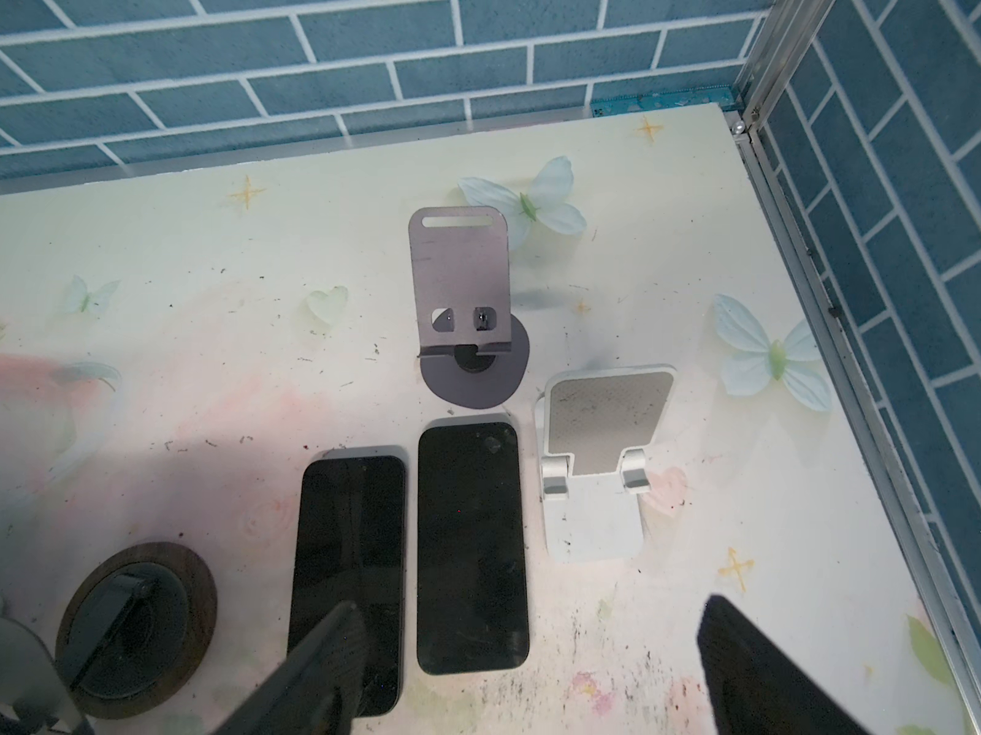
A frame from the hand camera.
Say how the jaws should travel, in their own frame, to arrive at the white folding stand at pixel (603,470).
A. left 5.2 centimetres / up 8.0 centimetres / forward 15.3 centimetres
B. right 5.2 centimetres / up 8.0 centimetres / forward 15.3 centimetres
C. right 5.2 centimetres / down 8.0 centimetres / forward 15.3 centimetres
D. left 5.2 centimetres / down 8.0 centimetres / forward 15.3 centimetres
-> C
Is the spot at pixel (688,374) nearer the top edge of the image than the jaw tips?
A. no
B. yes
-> B
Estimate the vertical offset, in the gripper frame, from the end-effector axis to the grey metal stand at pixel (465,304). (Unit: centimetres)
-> up 1.1 centimetres
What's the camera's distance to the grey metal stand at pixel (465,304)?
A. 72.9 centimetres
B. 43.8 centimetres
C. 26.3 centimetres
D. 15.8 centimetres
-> C
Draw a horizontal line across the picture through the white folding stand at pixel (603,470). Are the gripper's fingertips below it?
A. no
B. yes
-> B
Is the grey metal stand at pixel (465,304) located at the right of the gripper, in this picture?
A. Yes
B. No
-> B
